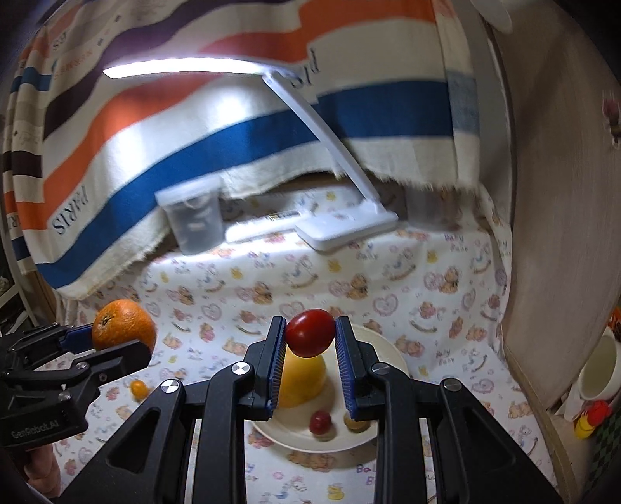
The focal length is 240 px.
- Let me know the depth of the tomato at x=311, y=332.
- About 4.4 inches
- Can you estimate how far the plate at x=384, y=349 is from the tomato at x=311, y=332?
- About 8.3 inches
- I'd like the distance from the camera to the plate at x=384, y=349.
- About 11.2 inches
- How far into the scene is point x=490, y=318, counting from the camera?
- About 11.6 inches
